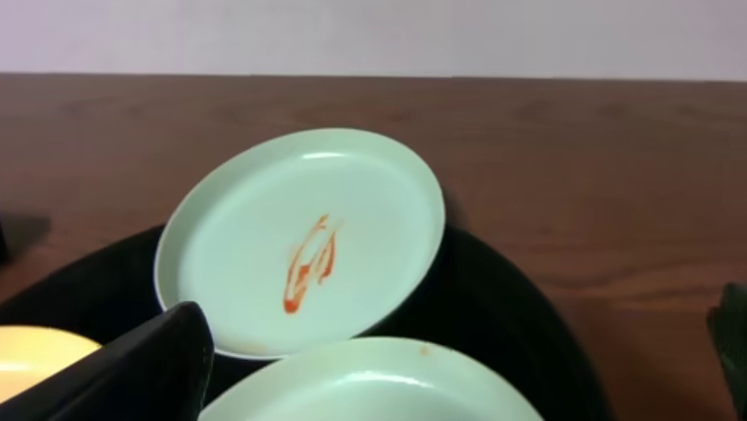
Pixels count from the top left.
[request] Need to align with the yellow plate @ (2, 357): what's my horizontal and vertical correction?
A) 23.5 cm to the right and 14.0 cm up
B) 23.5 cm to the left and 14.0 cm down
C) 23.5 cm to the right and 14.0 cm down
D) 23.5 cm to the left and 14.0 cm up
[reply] B)
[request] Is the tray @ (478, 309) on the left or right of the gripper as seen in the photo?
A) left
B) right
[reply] B)
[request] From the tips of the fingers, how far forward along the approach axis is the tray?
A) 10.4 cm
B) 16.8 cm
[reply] B)
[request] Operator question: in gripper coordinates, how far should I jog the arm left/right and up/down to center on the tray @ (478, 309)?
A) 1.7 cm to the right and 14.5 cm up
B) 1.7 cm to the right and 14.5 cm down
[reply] B)
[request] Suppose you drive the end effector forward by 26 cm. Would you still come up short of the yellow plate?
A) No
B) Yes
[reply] A)
